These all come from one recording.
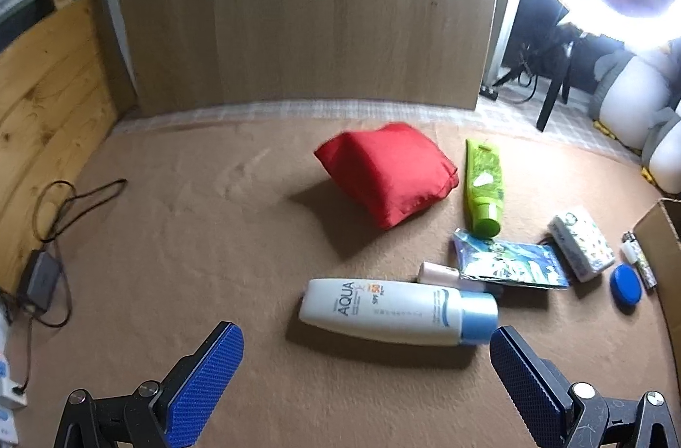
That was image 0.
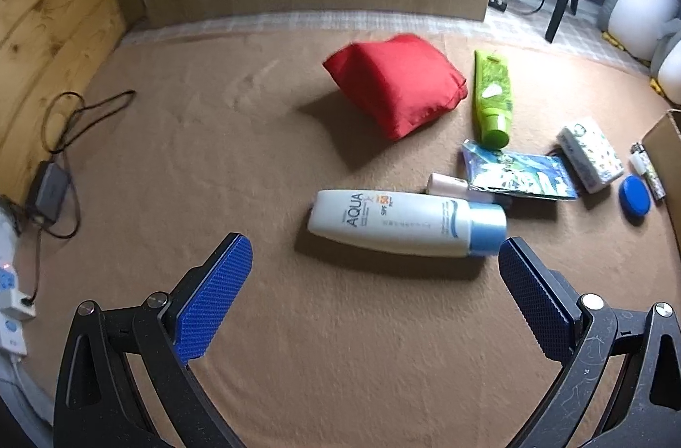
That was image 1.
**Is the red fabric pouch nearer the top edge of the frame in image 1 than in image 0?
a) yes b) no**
a

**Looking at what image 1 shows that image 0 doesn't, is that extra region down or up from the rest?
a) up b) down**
b

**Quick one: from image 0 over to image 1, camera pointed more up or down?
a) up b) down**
b

